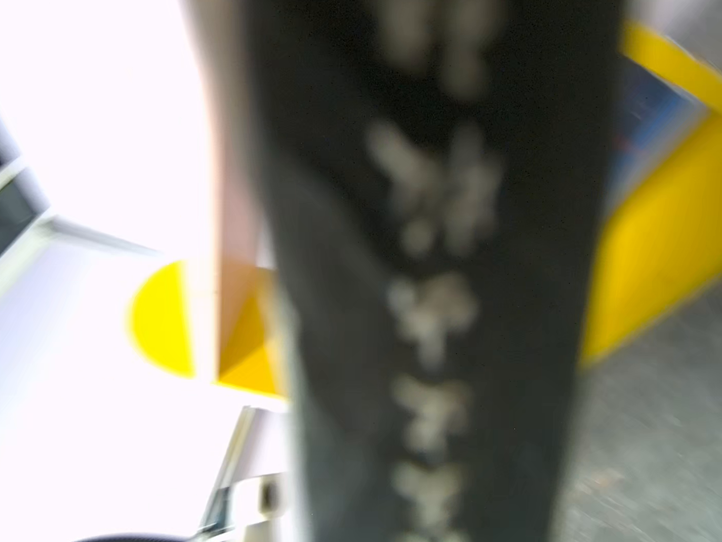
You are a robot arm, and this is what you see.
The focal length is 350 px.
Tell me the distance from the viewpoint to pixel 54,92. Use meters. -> About 0.654 m.
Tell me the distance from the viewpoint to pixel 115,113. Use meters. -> About 0.661 m.
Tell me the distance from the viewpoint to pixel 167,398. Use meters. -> About 0.825 m.
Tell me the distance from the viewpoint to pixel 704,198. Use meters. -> About 0.249 m.
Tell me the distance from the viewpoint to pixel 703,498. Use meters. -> About 0.215 m.
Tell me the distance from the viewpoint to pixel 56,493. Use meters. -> About 0.718 m.
